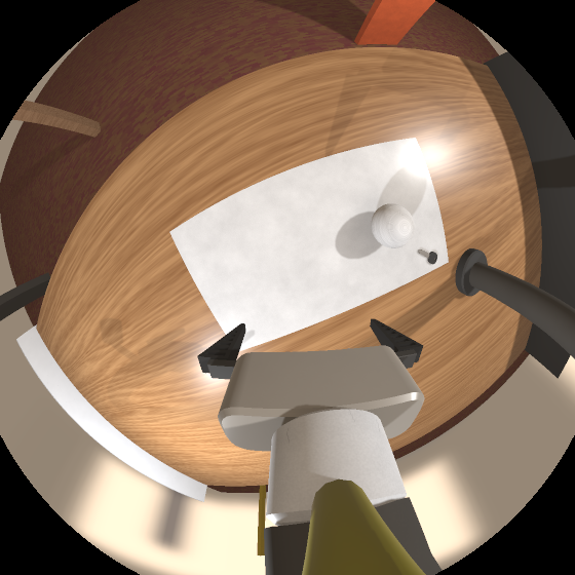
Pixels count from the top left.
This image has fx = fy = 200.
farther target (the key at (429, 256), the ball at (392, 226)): The key.
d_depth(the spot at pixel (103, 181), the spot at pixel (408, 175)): 68.7 centimeters.
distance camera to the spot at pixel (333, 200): 23.5 centimeters.
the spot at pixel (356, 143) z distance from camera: 20.8 centimeters.
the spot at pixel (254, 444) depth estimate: 7.3 centimeters.
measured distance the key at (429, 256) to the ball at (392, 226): 12.5 centimeters.
